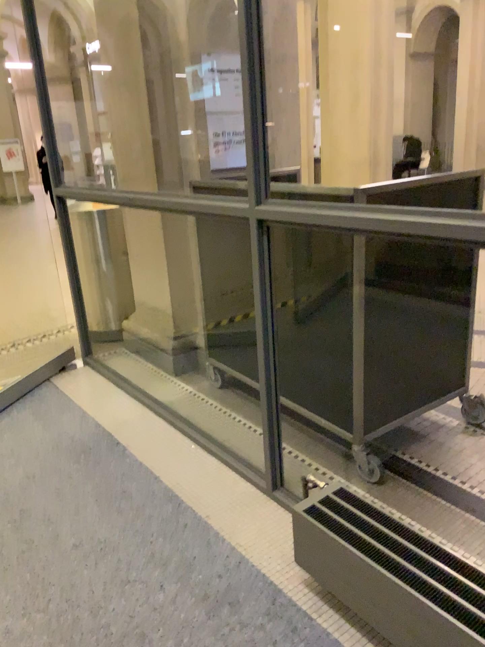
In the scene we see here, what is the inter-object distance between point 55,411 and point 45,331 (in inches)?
51.2

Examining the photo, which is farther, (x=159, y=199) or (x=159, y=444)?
(x=159, y=199)

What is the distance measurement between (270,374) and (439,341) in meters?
0.84

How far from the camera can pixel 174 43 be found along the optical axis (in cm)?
295

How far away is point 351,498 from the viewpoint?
164 cm

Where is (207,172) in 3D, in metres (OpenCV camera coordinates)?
(-0.20, -0.85, 3.13)

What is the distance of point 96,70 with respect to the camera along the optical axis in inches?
120

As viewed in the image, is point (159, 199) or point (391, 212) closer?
point (391, 212)

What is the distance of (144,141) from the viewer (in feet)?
10.5

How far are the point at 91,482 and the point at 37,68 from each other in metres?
2.37

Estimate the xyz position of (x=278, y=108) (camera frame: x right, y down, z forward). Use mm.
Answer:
(249, -1418, 3656)

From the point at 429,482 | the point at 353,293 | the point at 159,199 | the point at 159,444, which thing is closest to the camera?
the point at 353,293

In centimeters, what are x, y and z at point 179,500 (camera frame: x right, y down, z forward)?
(-25, 74, 214)

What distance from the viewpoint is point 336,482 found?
179 cm

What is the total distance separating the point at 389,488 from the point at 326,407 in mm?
414

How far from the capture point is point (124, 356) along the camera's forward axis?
12.1 feet

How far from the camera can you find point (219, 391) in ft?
10.00

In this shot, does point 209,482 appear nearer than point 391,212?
No

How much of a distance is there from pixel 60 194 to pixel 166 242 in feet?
2.34

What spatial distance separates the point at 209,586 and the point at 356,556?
56 centimetres

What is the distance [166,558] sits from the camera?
185 cm

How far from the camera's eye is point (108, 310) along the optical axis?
3941mm

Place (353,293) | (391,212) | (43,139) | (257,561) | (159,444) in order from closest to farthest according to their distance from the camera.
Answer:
(391,212)
(257,561)
(353,293)
(159,444)
(43,139)
